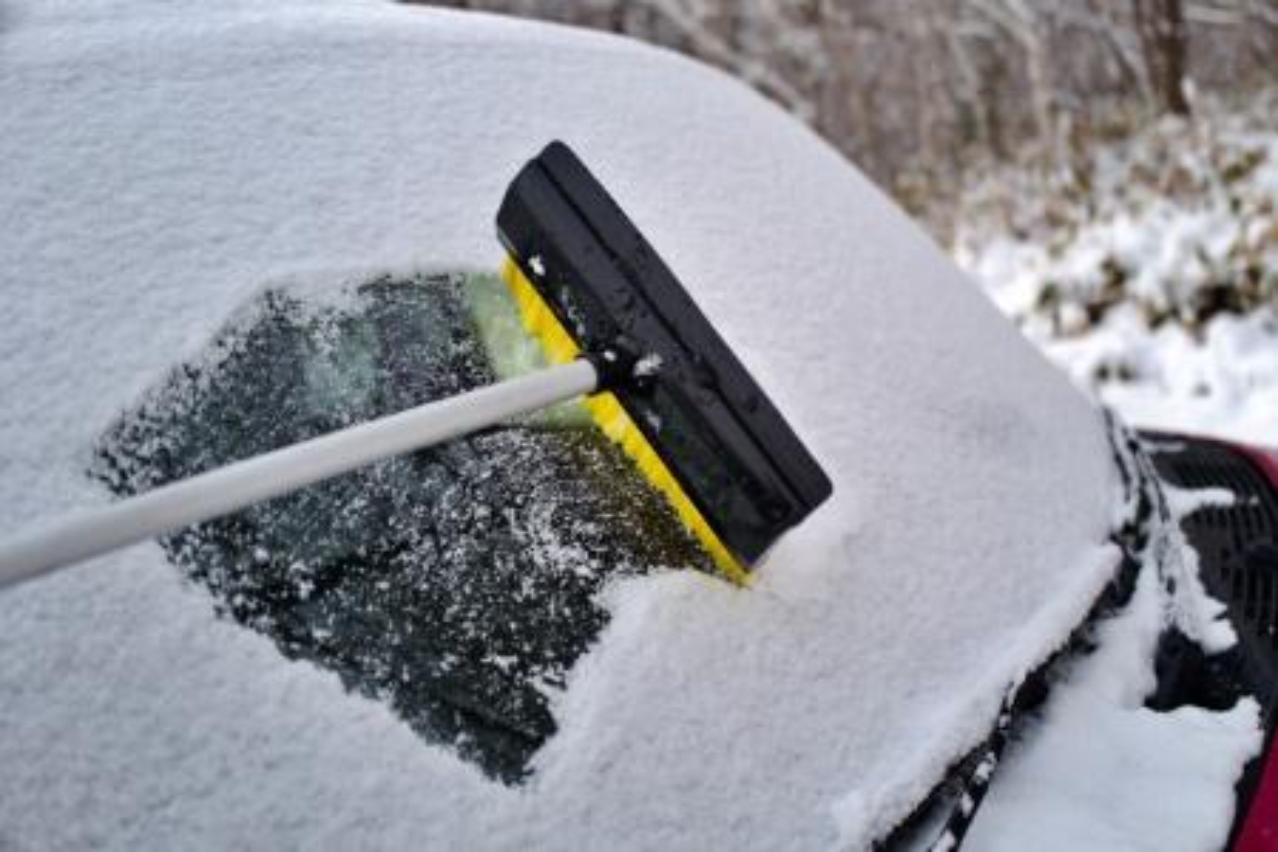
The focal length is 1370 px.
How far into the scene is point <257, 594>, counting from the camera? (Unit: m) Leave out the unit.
0.660
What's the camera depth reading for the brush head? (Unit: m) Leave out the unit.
0.739
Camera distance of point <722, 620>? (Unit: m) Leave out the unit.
0.726
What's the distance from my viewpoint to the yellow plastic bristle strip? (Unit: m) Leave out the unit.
0.785
